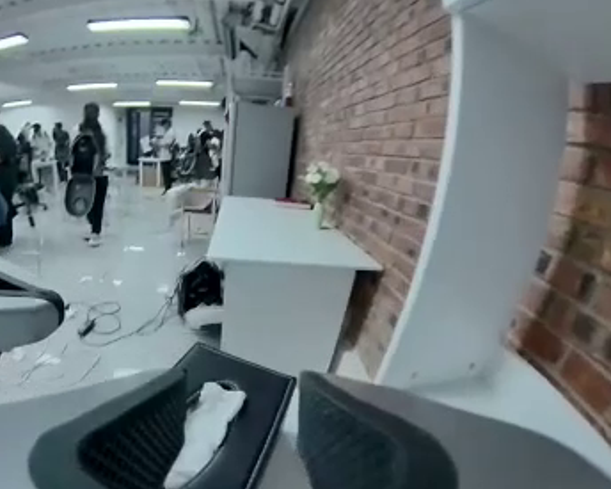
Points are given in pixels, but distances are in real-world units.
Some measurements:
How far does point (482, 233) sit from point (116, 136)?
4618 mm
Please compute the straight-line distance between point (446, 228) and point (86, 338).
1672 mm
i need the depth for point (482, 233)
324 mm
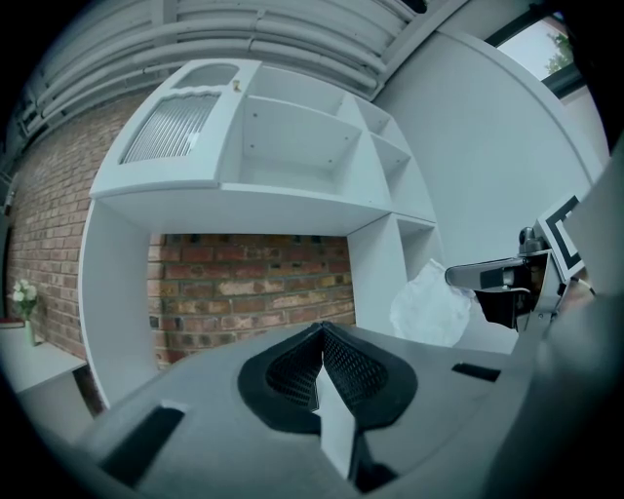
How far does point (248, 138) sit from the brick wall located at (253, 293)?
529 mm
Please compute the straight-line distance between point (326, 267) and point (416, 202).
468 mm
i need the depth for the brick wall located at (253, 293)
465 mm
